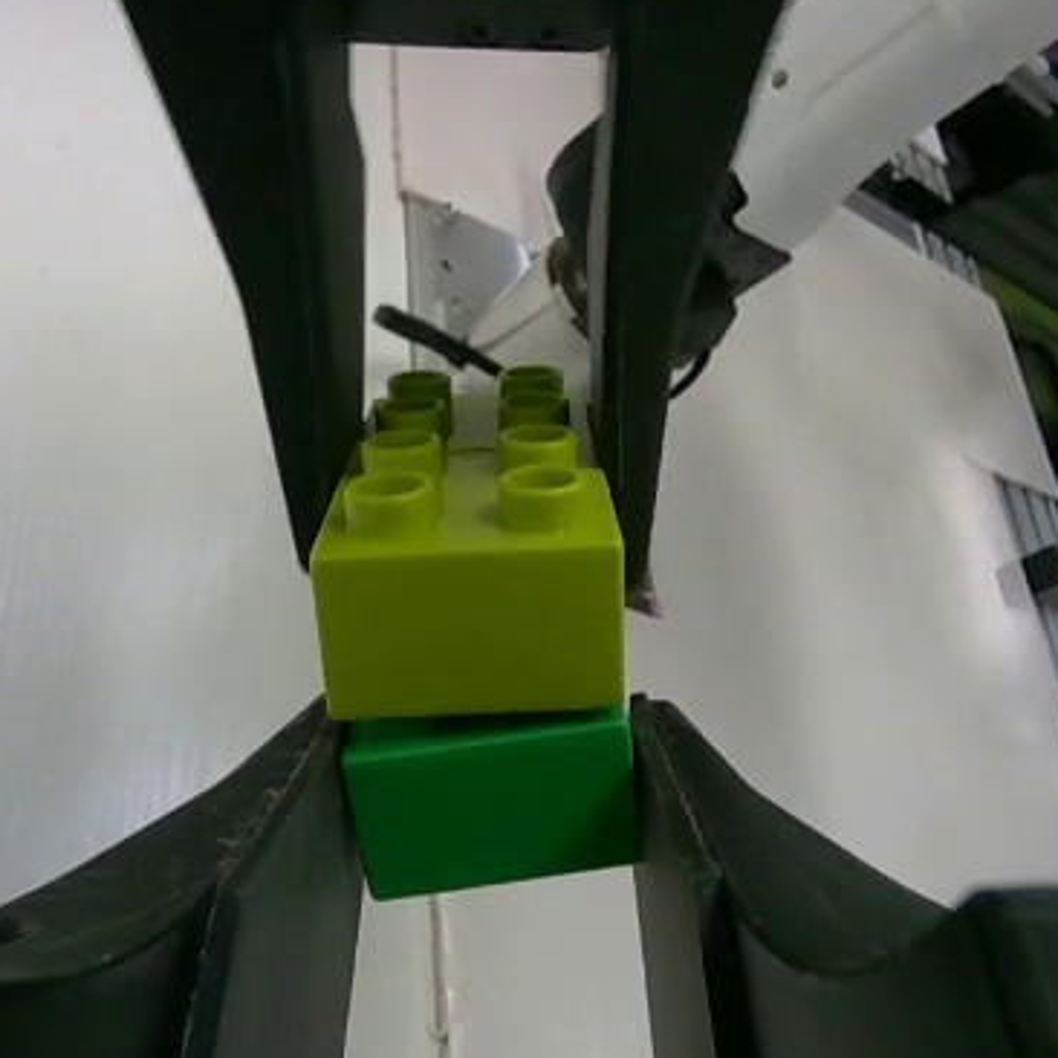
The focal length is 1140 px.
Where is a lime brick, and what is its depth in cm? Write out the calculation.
Pixel: (466, 562)
Edge pixels: (313, 556), (619, 544)
Apparent size = √((619 - 313)² + (556 - 544)²) = 306 px
Actual size ≈ 3.1 cm
Depth = focal length · actual size / apparent size = 1140 · 3.1 / 306 = 11.5 cm
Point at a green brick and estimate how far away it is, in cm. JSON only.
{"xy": [466, 802], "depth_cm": 12.6}
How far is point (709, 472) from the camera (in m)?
0.617
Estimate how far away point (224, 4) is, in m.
0.108
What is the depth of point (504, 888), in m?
0.424
